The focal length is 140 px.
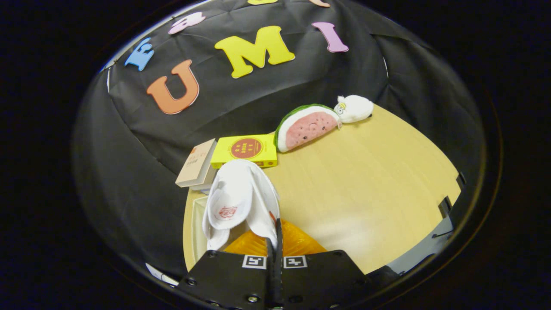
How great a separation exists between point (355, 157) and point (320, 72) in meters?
0.589

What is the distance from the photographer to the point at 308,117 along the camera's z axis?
503 millimetres

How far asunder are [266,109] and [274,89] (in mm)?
135

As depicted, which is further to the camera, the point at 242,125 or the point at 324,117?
the point at 242,125

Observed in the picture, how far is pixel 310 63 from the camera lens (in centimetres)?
57.8

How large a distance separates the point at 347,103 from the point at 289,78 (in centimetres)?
34.0

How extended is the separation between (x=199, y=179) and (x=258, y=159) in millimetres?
253

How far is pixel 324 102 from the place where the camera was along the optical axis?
76.9 cm

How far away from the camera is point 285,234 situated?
0.108 metres

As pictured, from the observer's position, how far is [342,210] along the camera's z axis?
0.323m

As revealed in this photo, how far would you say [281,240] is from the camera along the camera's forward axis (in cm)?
9.5

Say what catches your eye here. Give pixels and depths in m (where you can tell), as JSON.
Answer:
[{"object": "yellow box", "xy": [245, 150], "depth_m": 0.538}, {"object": "counter", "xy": [365, 185], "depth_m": 0.351}, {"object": "tan book", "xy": [197, 165], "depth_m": 0.505}, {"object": "white slipper", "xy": [241, 200]}, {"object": "watermelon plush", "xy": [306, 127], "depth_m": 0.511}, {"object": "white plush", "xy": [354, 108], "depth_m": 0.510}]

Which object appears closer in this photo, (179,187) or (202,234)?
(202,234)

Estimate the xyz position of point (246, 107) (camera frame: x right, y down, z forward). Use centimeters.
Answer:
(-17.8, -30.6, 68.6)

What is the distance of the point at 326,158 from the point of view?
490mm

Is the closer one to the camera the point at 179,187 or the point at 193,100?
the point at 193,100

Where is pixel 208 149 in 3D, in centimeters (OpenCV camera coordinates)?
(-32.4, -3.9, 57.4)

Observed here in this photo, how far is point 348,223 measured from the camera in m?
0.288
